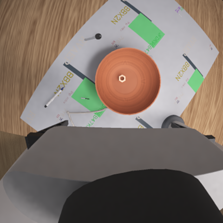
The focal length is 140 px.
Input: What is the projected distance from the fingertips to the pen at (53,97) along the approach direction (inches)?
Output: 10.1 inches forward.
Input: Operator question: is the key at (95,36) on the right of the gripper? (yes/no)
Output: no
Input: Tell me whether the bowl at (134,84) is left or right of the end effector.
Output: Right, that's it.
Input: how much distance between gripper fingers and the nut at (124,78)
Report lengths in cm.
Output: The nut at (124,78) is 28.3 centimeters away.
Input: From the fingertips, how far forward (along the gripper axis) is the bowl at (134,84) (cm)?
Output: Approx. 29.4 centimeters.
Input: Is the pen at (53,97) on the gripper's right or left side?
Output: Easy: left.
